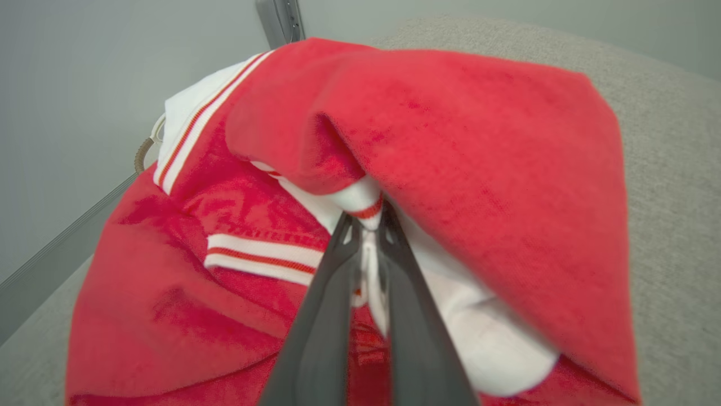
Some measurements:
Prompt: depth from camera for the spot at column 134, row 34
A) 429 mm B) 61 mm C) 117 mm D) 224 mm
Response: A) 429 mm

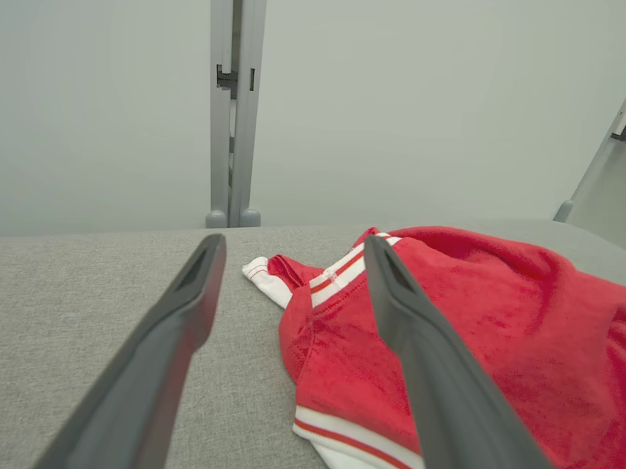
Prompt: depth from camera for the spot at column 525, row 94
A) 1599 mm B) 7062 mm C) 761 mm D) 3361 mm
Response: C) 761 mm

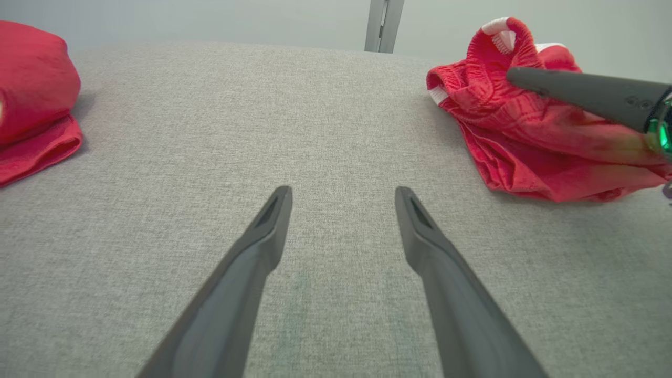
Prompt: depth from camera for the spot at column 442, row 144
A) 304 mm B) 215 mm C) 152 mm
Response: B) 215 mm

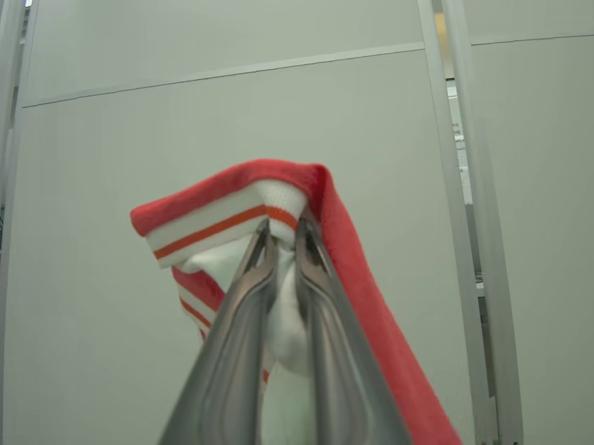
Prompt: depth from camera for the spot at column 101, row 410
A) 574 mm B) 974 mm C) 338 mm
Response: A) 574 mm

